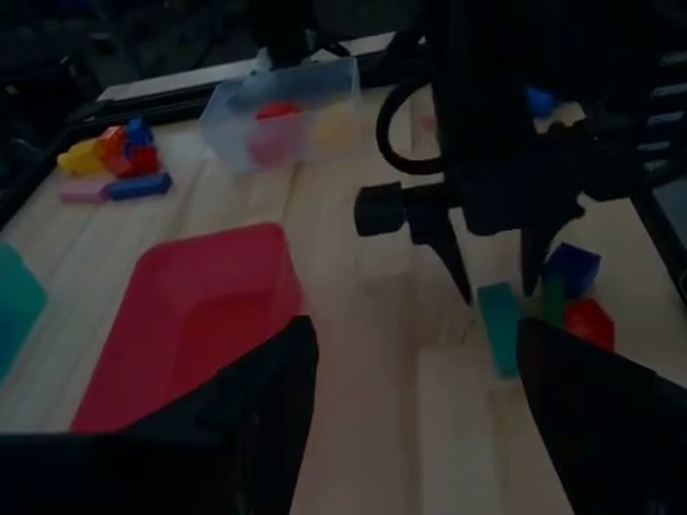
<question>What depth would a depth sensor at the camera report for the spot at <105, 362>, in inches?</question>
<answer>12.9 in.</answer>
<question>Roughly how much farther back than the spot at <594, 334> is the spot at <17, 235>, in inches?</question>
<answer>12.5 in.</answer>
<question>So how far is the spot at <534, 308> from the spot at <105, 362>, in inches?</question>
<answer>12.2 in.</answer>
